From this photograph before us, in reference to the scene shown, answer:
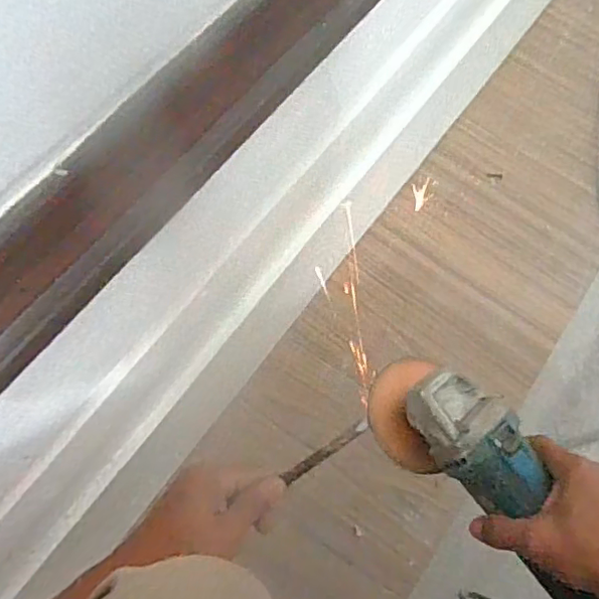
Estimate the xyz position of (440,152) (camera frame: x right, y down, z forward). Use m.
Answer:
(0.211, -0.219, 0.816)

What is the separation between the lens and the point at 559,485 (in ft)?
1.42

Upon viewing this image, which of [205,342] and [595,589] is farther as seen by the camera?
[205,342]

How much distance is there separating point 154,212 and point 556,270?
1.920 feet

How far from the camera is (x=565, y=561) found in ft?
1.34

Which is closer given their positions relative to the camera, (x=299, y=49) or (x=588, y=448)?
(x=299, y=49)

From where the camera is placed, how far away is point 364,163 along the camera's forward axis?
2.014ft

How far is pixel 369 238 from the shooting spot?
2.581 feet

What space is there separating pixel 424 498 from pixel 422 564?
0.221 ft

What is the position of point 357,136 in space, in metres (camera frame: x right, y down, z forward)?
(0.061, -0.166, 0.568)

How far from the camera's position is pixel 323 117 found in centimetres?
48.7

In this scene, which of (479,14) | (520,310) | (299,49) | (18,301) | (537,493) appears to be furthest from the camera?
(520,310)

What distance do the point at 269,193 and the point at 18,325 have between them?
0.734 ft

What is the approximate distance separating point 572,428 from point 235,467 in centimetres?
43.4

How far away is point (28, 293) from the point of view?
1.064 ft

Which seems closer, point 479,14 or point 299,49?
point 299,49

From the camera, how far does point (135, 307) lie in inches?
16.05

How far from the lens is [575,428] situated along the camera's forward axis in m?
0.68

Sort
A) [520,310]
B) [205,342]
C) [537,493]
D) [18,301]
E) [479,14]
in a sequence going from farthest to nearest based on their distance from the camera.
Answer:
[520,310], [479,14], [205,342], [537,493], [18,301]

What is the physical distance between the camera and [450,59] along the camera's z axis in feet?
2.17

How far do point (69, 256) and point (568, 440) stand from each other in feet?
1.99

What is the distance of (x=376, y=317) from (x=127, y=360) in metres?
0.37

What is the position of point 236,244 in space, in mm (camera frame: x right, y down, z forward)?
(-50, -48, 488)
